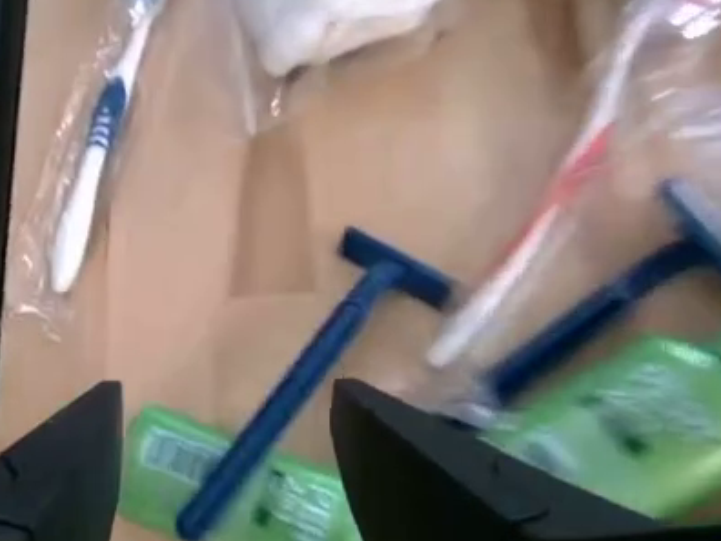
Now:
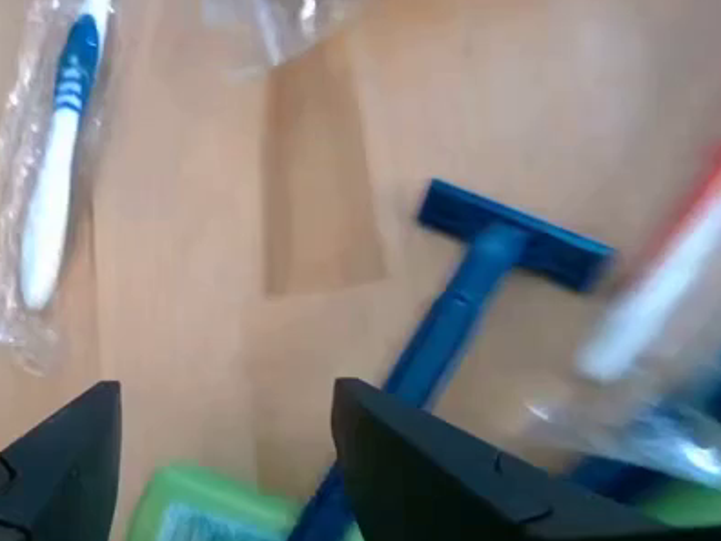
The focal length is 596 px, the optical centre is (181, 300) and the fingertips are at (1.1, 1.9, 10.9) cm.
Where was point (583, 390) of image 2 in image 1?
[428, 373]
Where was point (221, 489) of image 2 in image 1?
[187, 424]
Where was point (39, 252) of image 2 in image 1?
[67, 251]
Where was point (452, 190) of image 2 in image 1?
[360, 235]
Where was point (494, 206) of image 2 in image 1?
[386, 249]
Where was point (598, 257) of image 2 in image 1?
[449, 287]
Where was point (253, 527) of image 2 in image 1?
[206, 445]
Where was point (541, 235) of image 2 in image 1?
[414, 271]
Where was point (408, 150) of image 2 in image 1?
[337, 203]
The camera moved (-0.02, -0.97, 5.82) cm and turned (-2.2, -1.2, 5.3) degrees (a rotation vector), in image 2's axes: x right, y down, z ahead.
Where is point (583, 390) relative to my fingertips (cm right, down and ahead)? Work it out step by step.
Match in image 1: (428, 373)
Lens distortion: small
With the camera's turn undone = (428, 373) rotated by (2.2, 1.2, -5.3) degrees = (447, 327)
Parallax in x = 447 − 583 = -136 px
Pixels from centre = 447 − 181 = 266 px
Depth = (focal length × move right − pixels from centre × move ahead) / parallax = (596 × (-0.02) − 266 × 5.82) / (-136) = (-11.92 − 1548.12) / (-136) = -1560.04 / (-136) = 11.5 cm
Right of the camera ≈ 7.9 cm
Down from the camera ≈ 1.8 cm
Offset = (right, down, depth) − fingertips = (7.9, 1.8, 11.5) − (1.1, 1.9, 10.9) = (6.8, -0.1, 0.6) cm
If I closed now, would that point be between the fingertips? no
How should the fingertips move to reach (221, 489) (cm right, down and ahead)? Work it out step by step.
Match in image 1: (187, 424)
Lens distortion: small
With the camera's turn undone = (187, 424) rotated by (2.2, 1.2, -5.3) degrees = (210, 399)
Parallax in y = 399 − 489 = -90 px
Pixels from centre = 399 − 300 = 99 px
Depth = (focal length × move down − pixels from centre × move ahead) / parallax = (596 × (-0.97) − 99 × 5.82) / (-90) = (-578.12 − 576.18) / (-90) = -1154.3 / (-90) = 12.8 cm
Right of the camera = (x − centre x) × depth / focal length = (221 − 181) × 12.8 / 596 = 0.9 cm
Down from the camera = (y − centre y) × depth / focal length = (489 − 300) × 12.8 / 596 = 4.1 cm
Offset = (right, down, depth) − fingertips = (0.9, 4.1, 12.8) − (1.1, 1.9, 10.9) = (-0.2, 2.2, 1.9) cm
If I closed now, would that point be between the fingertips? no
